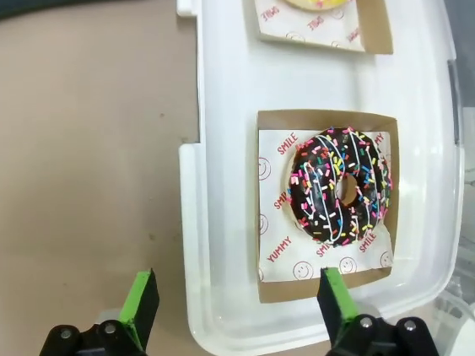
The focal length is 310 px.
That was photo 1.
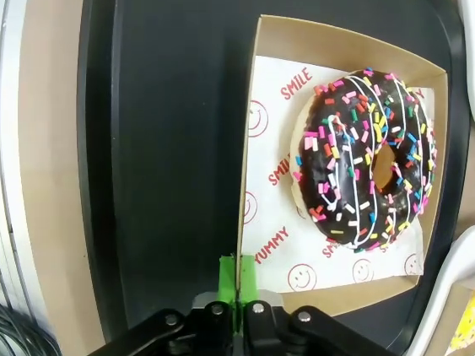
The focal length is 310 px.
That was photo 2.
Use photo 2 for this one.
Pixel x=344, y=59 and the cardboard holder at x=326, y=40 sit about 0.7 inches from each other.
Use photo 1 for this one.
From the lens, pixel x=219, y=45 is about 8.1 inches away.
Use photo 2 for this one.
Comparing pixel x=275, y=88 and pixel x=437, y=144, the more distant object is pixel x=437, y=144.
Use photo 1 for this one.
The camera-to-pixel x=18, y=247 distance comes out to 8.3 inches.
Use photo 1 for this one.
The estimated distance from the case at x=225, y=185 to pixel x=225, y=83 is 2.8 inches.
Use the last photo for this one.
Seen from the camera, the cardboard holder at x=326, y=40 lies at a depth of 5.0 inches.
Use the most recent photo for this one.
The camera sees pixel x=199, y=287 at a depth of 6.2 inches.
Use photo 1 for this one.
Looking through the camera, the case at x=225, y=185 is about 8.2 inches away.
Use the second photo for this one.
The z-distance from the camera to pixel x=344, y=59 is 5.4 inches.
